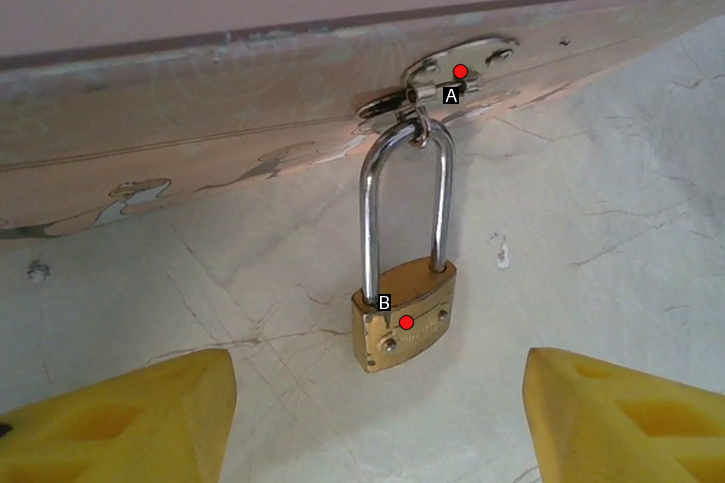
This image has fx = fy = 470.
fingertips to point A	60 mm
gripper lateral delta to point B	8 mm to the right
